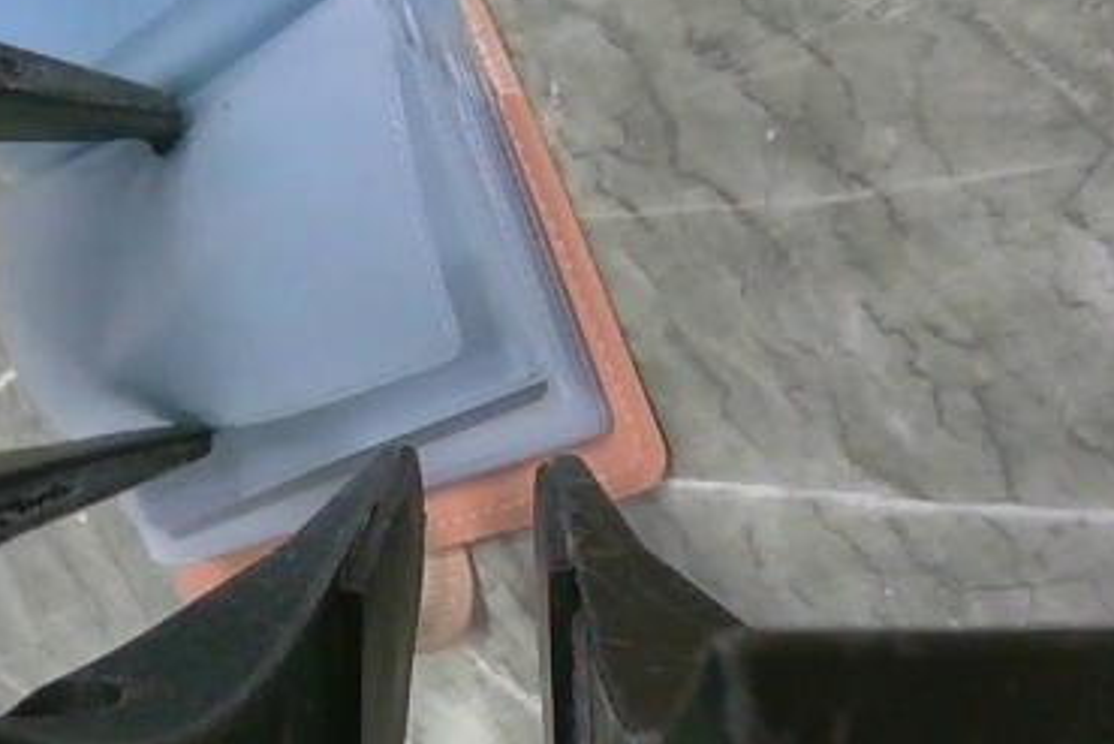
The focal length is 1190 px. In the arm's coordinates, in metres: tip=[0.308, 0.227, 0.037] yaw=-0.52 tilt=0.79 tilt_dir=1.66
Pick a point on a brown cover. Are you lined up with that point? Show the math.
Brown cover: pixel (471, 510)
Going straight down, the gripper lands at: (573, 417)
Offset right in the image ≈ -0.020 m
Offset up in the image ≈ -0.019 m
Image right, in the arm's axes = (cos(yaw), sin(yaw)) = (cos(-0.52), sin(-0.52)) = (0.868, -0.497)
Image up, in the arm's axes = (-sin(yaw), cos(yaw)) = (0.497, 0.868)
Move = offset right * image right + offset up * image up = -0.020 * (0.868, -0.497) + (-0.019) * (0.497, 0.868) = (-0.027, -0.007) m
New position = tip + move = (0.308, 0.227) + (-0.027, -0.007) = (0.281, 0.220) m
Length of the move = sqrt((-0.027)^2 + (-0.007)^2) = 0.028 m
Lined up (within 0.02 m)? 0.028 >= 0.02, so no
